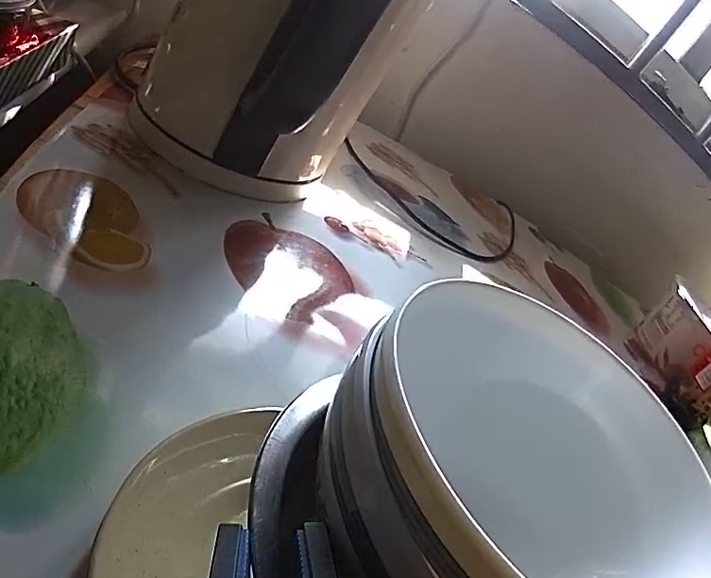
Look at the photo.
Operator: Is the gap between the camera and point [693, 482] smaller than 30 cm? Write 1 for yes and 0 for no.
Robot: 1
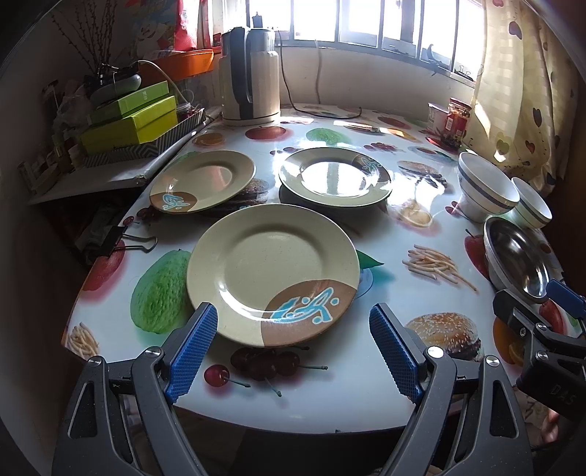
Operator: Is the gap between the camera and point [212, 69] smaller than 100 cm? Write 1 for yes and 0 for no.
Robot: 1
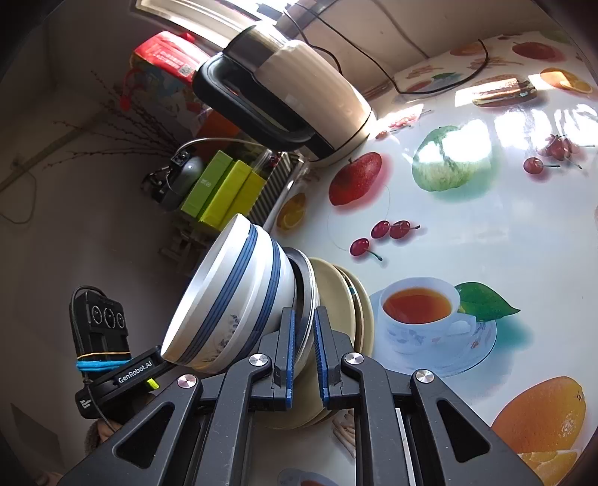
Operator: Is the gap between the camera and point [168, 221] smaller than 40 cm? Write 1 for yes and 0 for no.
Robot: 0
